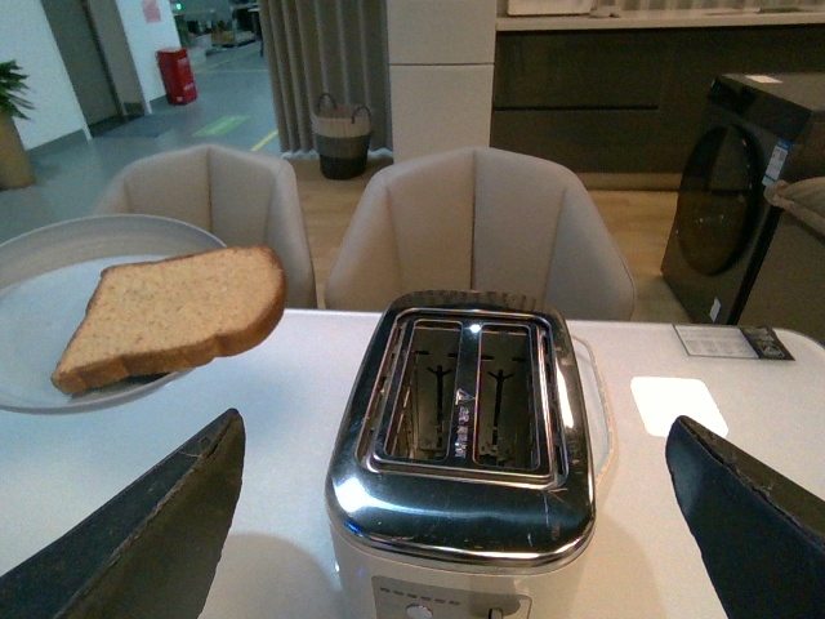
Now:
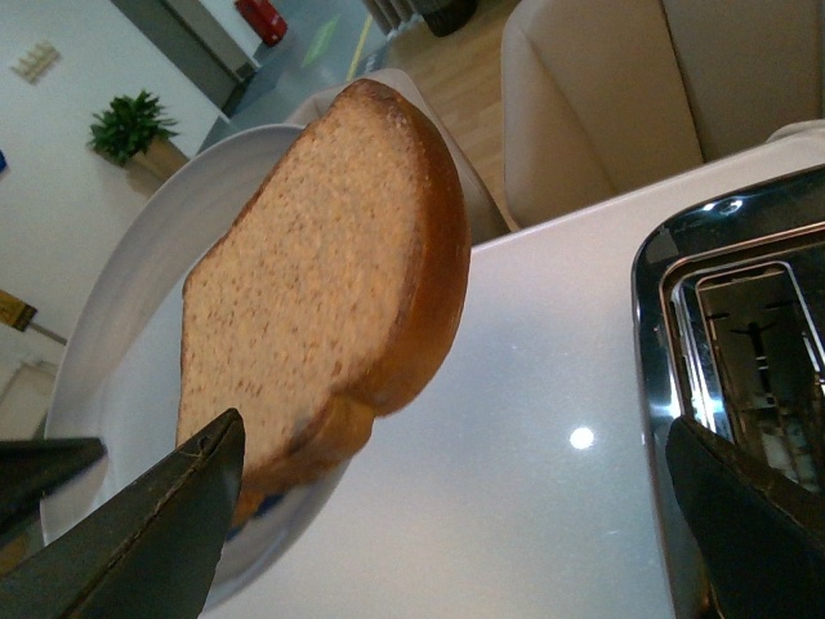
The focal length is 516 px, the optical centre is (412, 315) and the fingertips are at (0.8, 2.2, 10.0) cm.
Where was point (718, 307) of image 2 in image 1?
[423, 345]
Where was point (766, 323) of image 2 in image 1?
[446, 368]
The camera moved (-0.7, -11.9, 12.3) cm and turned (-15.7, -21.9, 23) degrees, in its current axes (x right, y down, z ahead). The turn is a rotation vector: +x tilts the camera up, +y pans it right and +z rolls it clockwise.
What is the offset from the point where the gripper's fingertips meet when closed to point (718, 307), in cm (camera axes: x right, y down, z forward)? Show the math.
In image 1: (423, 345)
Lens distortion: small
With the camera's turn undone = (423, 345) rotated by (15.7, 21.9, -23) degrees = (613, 150)
Parallax in y = 150 - 307 = -157 px
Pixels from centre = 150 - 315 = -165 px
Depth = (focal length × move down - pixels from centre × move ahead) / parallax = (516 × (-11.9) - (-165) × 12.3) / (-157) = (-6140.4 - (-2029.5)) / (-157) = -4110.9 / (-157) = 26.2 cm
Right of the camera ≈ 15.7 cm
Down from the camera ≈ -0.4 cm
Offset = (right, down, depth) - fingertips = (15.7, -0.4, 26.2) - (0.8, 2.2, 10.0) = (14.9, -2.6, 16.2) cm
Is that point where the fingertips would close? no
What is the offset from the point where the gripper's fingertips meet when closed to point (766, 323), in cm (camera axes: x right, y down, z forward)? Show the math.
In image 1: (446, 368)
Lens distortion: small
With the camera's turn undone = (446, 368) rotated by (15.7, 21.9, -23) degrees = (648, 162)
Parallax in y = 162 - 323 = -161 px
Pixels from centre = 162 - 315 = -153 px
Depth = (focal length × move down - pixels from centre × move ahead) / parallax = (516 × (-11.9) - (-153) × 12.3) / (-161) = (-6140.4 - (-1881.9)) / (-161) = -4258.5 / (-161) = 26.5 cm
Right of the camera ≈ 18.4 cm
Down from the camera ≈ 0.4 cm
Offset = (right, down, depth) - fingertips = (18.4, 0.4, 26.5) - (0.8, 2.2, 10.0) = (17.6, -1.8, 16.5) cm
Is that point where the fingertips would close? no
